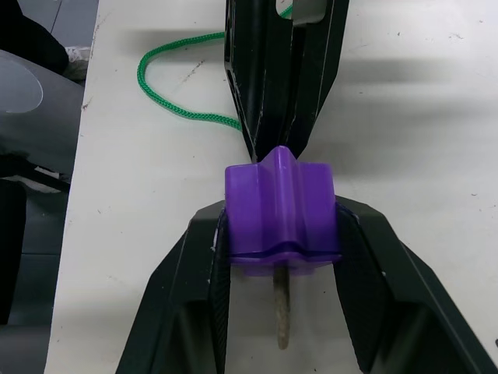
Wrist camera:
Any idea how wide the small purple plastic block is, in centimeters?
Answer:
Around 3.0 centimetres
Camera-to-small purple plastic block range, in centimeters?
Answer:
Around 7.7 centimetres
